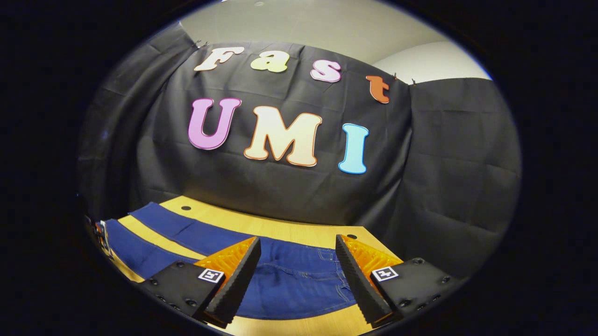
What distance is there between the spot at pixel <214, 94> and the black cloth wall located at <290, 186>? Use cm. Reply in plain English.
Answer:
65.2 cm
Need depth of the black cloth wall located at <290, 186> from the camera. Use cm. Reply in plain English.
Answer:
Around 66.1 cm.
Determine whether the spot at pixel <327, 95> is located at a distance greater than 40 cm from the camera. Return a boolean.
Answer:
True
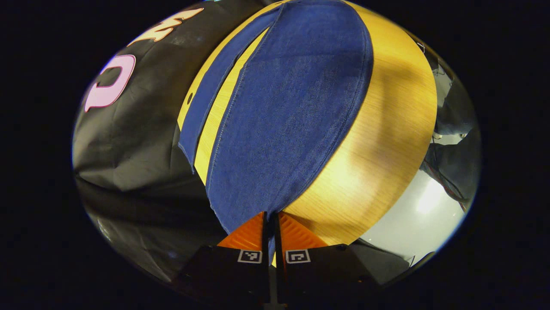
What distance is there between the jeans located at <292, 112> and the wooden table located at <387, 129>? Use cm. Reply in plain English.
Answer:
9.3 cm
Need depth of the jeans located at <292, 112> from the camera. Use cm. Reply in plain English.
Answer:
Around 13.4 cm.
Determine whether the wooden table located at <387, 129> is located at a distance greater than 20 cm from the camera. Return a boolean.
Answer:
False
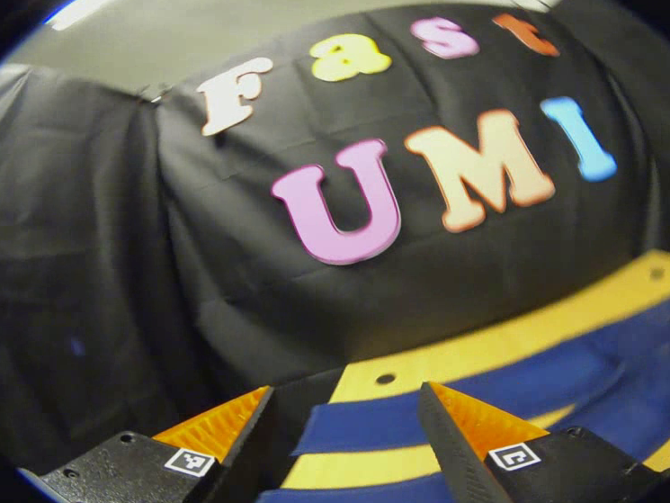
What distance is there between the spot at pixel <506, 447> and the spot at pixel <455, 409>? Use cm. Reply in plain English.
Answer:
4.3 cm
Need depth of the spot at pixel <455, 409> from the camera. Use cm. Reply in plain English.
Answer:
Around 9.8 cm.
